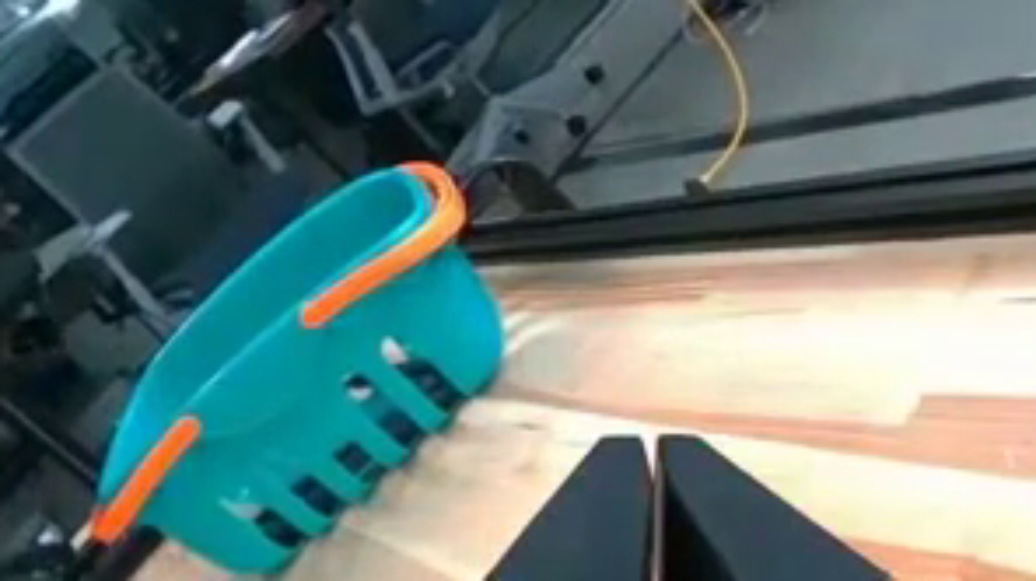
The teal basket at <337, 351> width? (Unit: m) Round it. 0.19 m
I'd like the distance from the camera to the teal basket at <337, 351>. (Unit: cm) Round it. 53 cm
